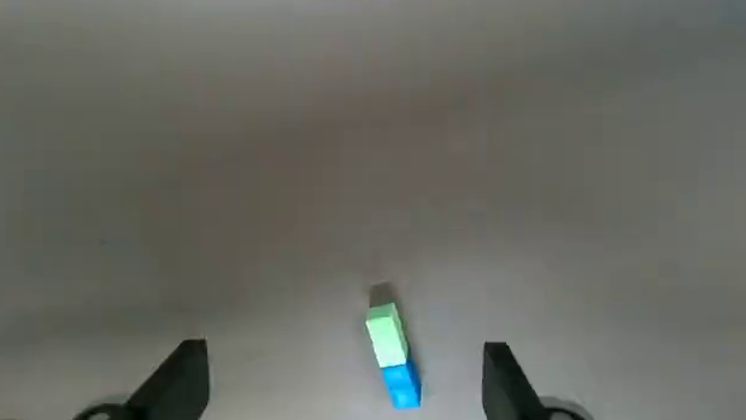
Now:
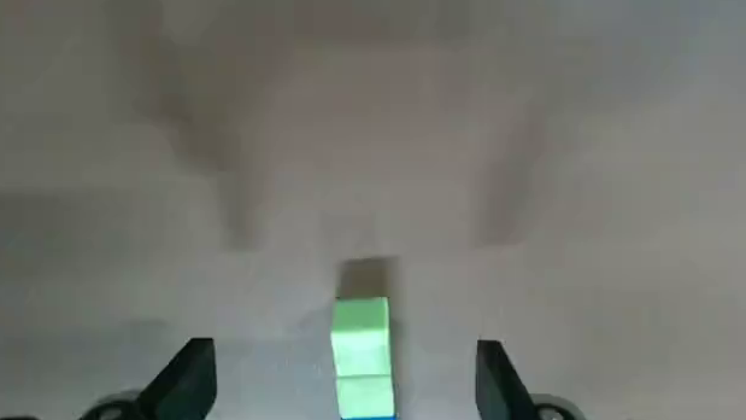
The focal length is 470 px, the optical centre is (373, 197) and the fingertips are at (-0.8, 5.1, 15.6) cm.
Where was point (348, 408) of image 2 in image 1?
[383, 361]
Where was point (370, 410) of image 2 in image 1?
[396, 361]
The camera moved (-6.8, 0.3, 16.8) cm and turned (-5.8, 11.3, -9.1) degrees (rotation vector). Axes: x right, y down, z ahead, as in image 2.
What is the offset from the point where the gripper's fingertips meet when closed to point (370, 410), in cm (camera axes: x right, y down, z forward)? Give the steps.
In image 1: (396, 361)
Lens distortion: small
Corrected for the turn = (396, 361) rotated by (5.8, -11.3, 9.1) degrees = (281, 306)
Parallax in y = 306 - 410 = -104 px
Pixels from centre = 306 - 197 = 109 px
Depth = (focal length * move down - pixels from centre * move ahead) / parallax = (470 * 0.3 - 109 * 16.8) / (-104) = (141 - 1831.2) / (-104) = -1690.2 / (-104) = 16.3 cm
Right of the camera = (x - centre x) * depth / focal length = (370 - 373) * 16.3 / 470 = -0.1 cm
Down from the camera = (y - centre y) * depth / focal length = (410 - 197) * 16.3 / 470 = 7.4 cm
Offset = (right, down, depth) - fingertips = (-0.1, 7.4, 16.3) - (-0.8, 5.1, 15.6) = (0.7, 2.3, 0.7) cm
Between the fingers? no
